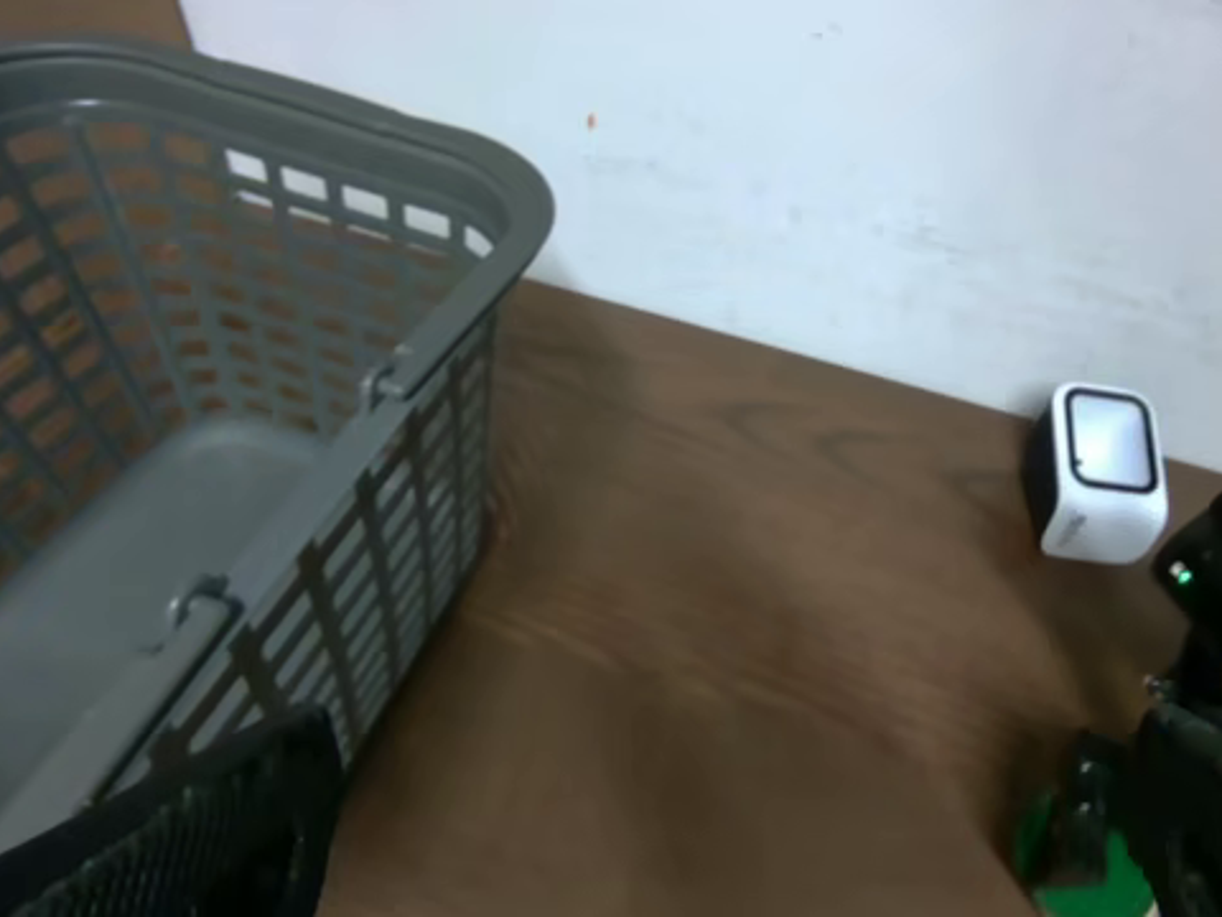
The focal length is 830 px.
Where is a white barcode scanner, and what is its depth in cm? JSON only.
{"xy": [1090, 467], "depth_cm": 62.5}
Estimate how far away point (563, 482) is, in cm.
62.3
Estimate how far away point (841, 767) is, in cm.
51.1
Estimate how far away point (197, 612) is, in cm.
22.0
